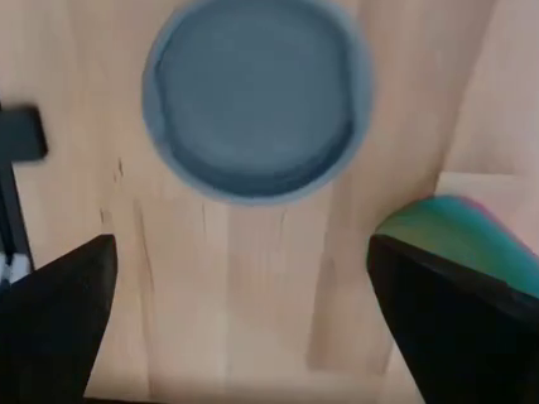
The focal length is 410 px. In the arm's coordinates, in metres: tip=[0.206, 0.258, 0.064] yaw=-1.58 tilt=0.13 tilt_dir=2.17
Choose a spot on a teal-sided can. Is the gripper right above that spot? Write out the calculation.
Teal-sided can: pixel (479, 254)
Going straight down, the gripper lands at: (254, 147)
Error right in the picture: about 0.079 m
Error up in the picture: about -0.020 m
Picture right, in the arm's axes = (cos(yaw), sin(yaw)) = (cos(-1.58), sin(-1.58)) = (-0.009, -1.000)
Picture up, in the arm's axes = (-sin(yaw), cos(yaw)) = (1.000, -0.009)
Move = error right * picture right + error up * picture up = 0.079 * (-0.009, -1.000) + (-0.020) * (1.000, -0.009) = (-0.021, -0.079) m
Target = tip + move = (0.206, 0.258) + (-0.021, -0.079) = (0.185, 0.179) m
Length of the move = sqrt((-0.021)^2 + (-0.079)^2) = 0.082 m
Lined up (within 0.02 m)? 0.082 >= 0.02, so no
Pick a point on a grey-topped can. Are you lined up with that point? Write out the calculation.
Grey-topped can: pixel (258, 89)
Going straight down, the gripper lands at: (254, 147)
Error right in the picture: about 0.001 m
Error up in the picture: about 0.025 m
Picture right, in the arm's axes = (cos(yaw), sin(yaw)) = (cos(-1.58), sin(-1.58)) = (-0.009, -1.000)
Picture up, in the arm's axes = (-sin(yaw), cos(yaw)) = (1.000, -0.009)
Move = error right * picture right + error up * picture up = 0.001 * (-0.009, -1.000) + 0.025 * (1.000, -0.009) = (0.025, -0.001) m
Target = tip + move = (0.206, 0.258) + (0.025, -0.001) = (0.231, 0.257) m
Length of the move = sqrt(0.025^2 + (-0.001)^2) = 0.025 m
Lined up (within 0.02 m)? 0.025 >= 0.02, so no
